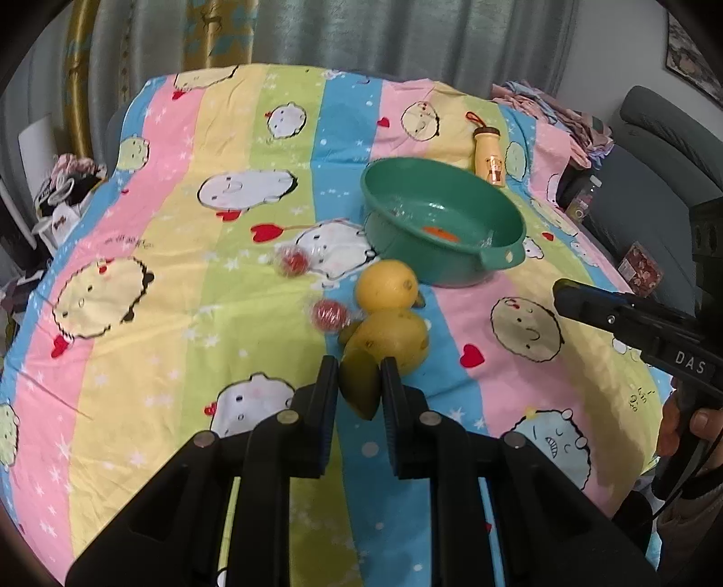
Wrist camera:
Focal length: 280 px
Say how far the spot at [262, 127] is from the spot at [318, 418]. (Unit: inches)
Roughly 21.4 inches.
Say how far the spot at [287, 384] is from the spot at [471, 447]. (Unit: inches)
Roughly 6.5 inches.
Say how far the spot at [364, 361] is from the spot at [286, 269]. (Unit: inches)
Roughly 6.9 inches.
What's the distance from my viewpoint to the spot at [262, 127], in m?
Roughly 0.441 meters.
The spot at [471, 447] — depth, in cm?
Roughly 6.3 centimeters.
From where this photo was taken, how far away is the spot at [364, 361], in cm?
Roughly 11.8 centimeters.
